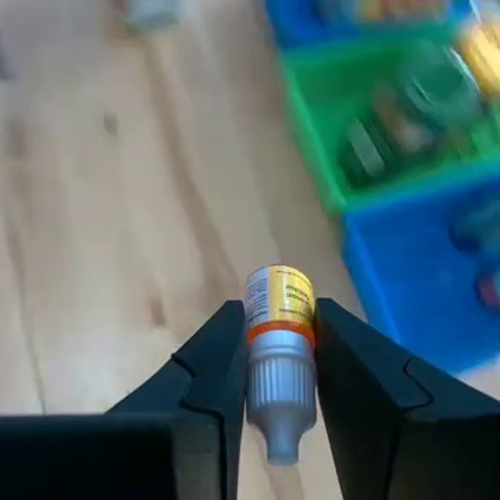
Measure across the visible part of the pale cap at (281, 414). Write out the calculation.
Actual span ≈ 2.5 cm
Edges: (281, 331), (281, 465)
Span in the image = 465 - 331 = 134 px
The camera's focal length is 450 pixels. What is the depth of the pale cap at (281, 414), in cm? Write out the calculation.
Depth = focal length × actual span / span in the image = 450 × 2.5 / 134 = 8.4 cm
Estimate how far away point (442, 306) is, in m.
0.331
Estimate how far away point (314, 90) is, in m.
0.338
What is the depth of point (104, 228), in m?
0.314
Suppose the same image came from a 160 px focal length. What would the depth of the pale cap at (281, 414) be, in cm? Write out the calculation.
Depth = focal length × actual span / span in the image = 160 × 2.5 / 134 = 3.0 cm
